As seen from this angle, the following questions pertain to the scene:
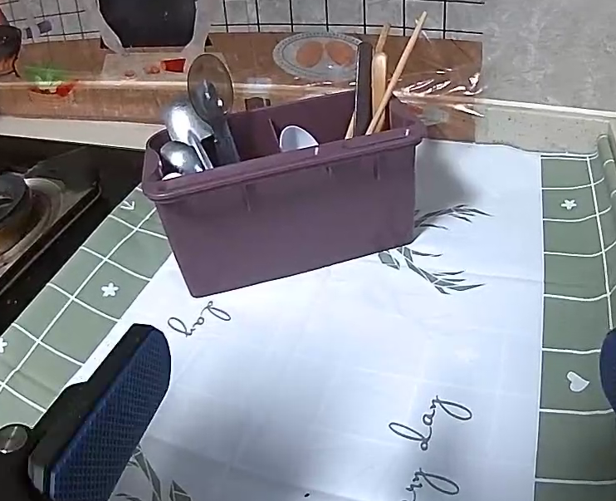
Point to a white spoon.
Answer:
(298, 139)

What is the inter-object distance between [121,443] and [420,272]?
31.0cm

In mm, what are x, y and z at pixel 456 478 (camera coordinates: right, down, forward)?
(75, 125, 250)

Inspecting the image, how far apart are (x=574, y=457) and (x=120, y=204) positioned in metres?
0.432

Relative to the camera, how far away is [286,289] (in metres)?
0.382

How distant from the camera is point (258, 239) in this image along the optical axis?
1.190 ft

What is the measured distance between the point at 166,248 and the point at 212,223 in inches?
4.37

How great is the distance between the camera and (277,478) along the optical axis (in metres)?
0.265

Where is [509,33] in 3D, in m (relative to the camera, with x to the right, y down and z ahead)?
(0.190, -0.205, 0.429)

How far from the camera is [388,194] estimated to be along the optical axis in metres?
0.370

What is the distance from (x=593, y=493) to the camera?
22.0 centimetres

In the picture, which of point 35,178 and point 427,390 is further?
point 35,178

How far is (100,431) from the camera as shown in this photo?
0.275 ft

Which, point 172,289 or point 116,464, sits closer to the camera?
point 116,464

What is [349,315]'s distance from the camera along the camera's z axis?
1.163 feet

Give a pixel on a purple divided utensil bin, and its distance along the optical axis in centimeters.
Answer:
(296,213), 35.7 centimeters

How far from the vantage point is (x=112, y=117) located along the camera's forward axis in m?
0.667

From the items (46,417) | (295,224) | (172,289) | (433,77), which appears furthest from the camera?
(433,77)

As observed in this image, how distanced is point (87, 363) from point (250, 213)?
0.163 m

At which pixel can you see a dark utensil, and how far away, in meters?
[364, 87], 0.386 meters
